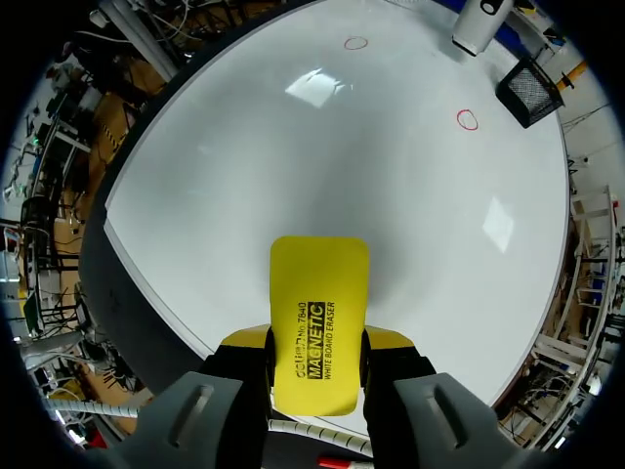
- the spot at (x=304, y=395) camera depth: 0.08 m
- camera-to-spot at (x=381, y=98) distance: 0.16 m
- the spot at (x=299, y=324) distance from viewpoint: 0.09 m
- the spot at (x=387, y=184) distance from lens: 0.15 m
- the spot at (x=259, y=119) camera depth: 0.16 m
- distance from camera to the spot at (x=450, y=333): 0.14 m
